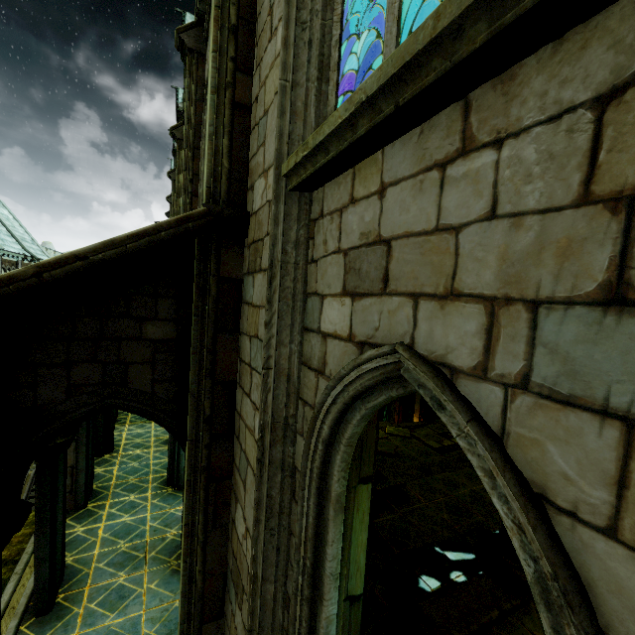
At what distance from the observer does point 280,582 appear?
3.32 meters

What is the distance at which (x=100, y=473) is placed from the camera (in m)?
10.2

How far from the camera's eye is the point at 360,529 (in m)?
4.05

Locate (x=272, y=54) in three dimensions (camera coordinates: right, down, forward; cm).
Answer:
(-48, -277, 334)

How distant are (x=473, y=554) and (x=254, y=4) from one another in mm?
11944

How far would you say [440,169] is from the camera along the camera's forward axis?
168cm

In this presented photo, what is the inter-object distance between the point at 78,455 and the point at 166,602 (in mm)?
4454

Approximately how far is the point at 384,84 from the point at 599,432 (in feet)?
5.88

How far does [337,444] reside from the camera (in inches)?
109

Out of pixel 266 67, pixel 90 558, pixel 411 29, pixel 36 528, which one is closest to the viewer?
pixel 266 67

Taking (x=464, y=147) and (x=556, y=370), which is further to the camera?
(x=464, y=147)

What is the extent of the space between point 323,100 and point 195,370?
3.38 meters

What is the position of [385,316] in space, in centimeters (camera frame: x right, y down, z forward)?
(43, -1, 203)

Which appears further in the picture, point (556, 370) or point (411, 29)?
point (411, 29)

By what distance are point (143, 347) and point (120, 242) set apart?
134cm

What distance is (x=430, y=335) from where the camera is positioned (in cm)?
169

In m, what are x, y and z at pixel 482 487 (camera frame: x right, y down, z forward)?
(5.91, 6.08, 11.35)

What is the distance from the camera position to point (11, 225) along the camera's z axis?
3069 centimetres

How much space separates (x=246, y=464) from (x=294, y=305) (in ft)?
6.66

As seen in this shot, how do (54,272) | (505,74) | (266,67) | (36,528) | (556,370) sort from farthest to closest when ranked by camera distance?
(36,528) > (266,67) > (54,272) > (505,74) > (556,370)

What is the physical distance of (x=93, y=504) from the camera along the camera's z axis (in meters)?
8.72

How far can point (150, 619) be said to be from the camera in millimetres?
5797

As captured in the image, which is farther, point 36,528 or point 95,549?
point 95,549
